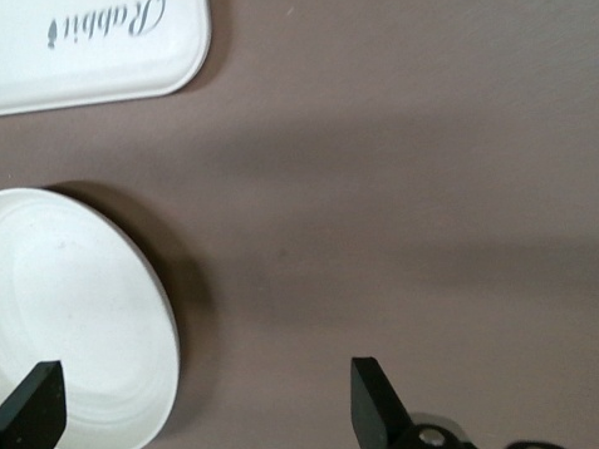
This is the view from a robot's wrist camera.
To line the gripper up with the plate at pixel (49, 284), it needs to move 12.5cm to the left.
Looking down the gripper's axis, the fingertips are behind the plate at pixel (49, 284) by 18.5cm.
